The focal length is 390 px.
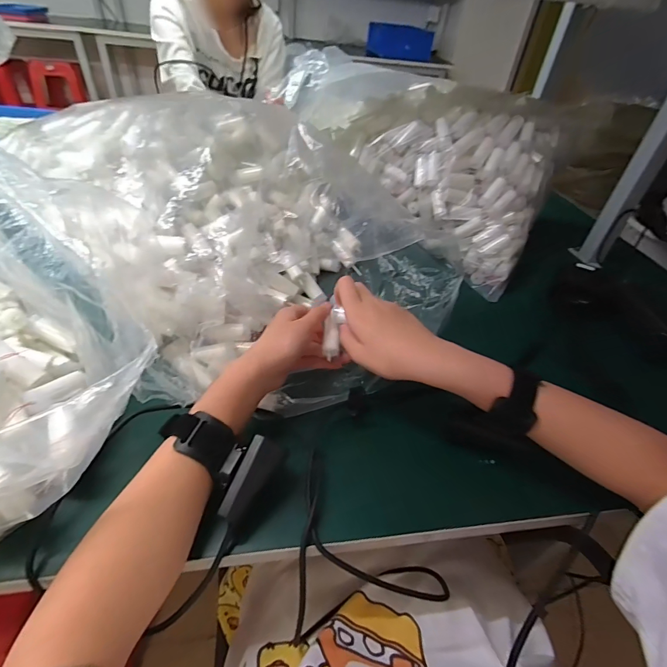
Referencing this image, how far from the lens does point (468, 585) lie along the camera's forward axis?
17.77 inches

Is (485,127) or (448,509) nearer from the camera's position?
(448,509)

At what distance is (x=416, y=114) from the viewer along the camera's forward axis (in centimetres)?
63.9

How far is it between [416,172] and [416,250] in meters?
0.163

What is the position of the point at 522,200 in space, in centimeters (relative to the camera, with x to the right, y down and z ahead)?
(29.5, -20.7, 60.6)

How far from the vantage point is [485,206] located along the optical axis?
1.976 ft

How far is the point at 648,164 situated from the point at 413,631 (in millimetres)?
701

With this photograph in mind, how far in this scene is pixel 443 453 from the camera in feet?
1.323

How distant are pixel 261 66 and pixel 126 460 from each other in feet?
4.013

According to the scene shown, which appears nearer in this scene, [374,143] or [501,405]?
[501,405]

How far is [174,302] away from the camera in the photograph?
15.98 inches

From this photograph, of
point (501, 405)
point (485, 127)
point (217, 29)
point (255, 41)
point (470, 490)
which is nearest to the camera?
point (501, 405)

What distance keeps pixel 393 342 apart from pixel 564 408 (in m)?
0.156

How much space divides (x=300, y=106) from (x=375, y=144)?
182mm

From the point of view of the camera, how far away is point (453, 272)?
514 mm

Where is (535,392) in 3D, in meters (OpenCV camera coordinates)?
(0.173, 0.050, 0.333)

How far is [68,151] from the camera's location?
46.7 centimetres

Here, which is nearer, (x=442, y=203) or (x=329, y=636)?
(x=329, y=636)

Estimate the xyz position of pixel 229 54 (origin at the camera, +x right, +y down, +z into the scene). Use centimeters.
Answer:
(-28.9, -77.8, 108.4)

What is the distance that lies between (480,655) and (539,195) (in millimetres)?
629

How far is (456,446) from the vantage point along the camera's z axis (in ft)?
1.333

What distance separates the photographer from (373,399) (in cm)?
41.5

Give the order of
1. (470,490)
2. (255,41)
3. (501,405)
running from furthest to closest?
(255,41), (470,490), (501,405)
